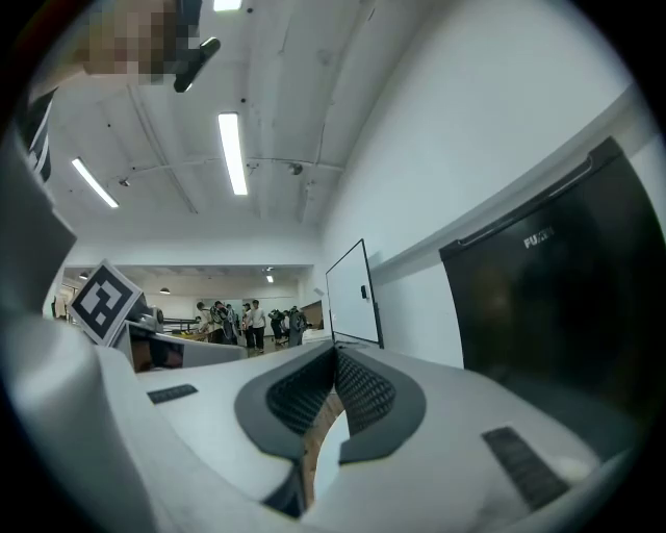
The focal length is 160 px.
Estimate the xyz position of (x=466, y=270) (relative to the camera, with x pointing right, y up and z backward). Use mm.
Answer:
(258, -9, -255)

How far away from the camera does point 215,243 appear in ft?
8.733

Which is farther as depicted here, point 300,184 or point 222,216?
point 222,216

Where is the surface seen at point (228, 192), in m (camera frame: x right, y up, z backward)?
(-1.987, 1.372, -2.465)

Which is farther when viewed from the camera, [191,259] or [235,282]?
[235,282]

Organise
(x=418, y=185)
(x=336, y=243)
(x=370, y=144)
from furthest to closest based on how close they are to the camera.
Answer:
(x=336, y=243) → (x=370, y=144) → (x=418, y=185)

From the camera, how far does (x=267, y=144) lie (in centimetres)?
164.5

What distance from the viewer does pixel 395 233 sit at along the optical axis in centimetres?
113.8

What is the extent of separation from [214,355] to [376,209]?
146.3 centimetres

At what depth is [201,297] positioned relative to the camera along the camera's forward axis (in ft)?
15.542

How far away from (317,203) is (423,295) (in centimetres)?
234.5

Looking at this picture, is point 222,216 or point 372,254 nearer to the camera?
point 372,254

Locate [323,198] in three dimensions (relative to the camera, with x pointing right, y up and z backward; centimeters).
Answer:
(-20.1, 116.5, -260.6)

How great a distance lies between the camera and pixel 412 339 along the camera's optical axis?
1.137m

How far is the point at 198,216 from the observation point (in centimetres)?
268.0

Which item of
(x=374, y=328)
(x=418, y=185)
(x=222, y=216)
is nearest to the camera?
(x=418, y=185)

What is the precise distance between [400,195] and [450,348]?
3.666ft

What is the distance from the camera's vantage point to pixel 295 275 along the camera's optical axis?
5537 millimetres

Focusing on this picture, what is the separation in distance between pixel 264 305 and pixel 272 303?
25.9cm

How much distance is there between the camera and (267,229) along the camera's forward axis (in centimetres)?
306.9

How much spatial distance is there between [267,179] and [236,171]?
664 mm

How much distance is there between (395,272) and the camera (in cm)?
134.0

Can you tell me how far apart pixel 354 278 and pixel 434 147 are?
3.916 ft
